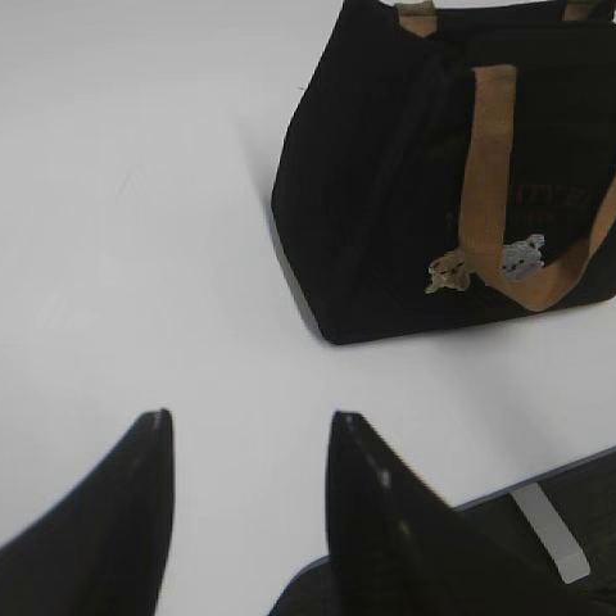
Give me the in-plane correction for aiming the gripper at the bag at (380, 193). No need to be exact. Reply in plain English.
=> Move 5 cm right and 2 cm up to align with the bag at (380, 193).
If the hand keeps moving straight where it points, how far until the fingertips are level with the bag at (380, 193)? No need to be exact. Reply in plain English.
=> It's 16 cm.
